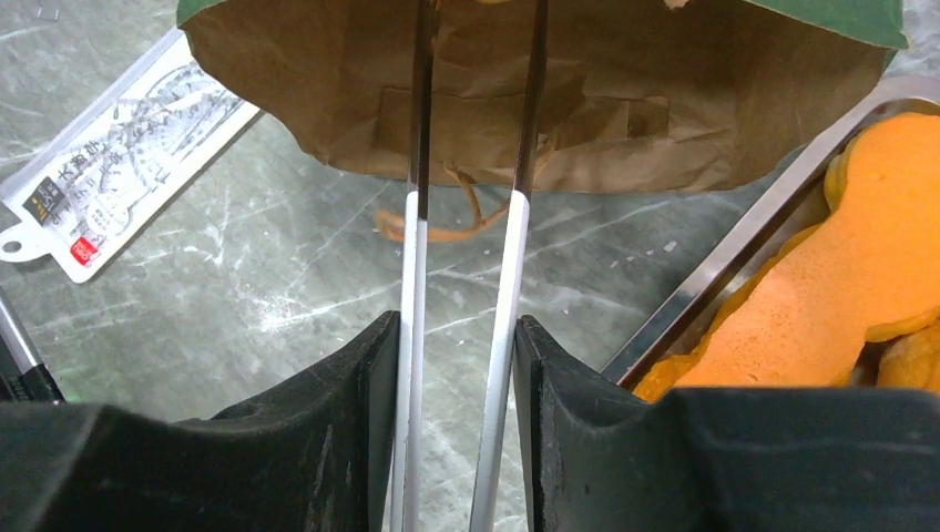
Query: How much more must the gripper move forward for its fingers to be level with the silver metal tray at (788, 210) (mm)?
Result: About 98 mm.
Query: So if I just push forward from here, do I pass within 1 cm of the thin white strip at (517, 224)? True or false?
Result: false
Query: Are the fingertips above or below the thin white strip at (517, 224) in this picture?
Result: The fingertips appear below the thin white strip at (517, 224) in the picture.
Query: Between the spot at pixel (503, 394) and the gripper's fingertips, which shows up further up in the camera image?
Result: The gripper's fingertips are further up in the camera image.
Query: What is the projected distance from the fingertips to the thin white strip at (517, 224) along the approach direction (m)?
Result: The thin white strip at (517, 224) is 0.019 m ahead.
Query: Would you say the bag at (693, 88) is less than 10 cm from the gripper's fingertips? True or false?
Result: false
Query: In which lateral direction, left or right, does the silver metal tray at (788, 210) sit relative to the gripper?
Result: Right!
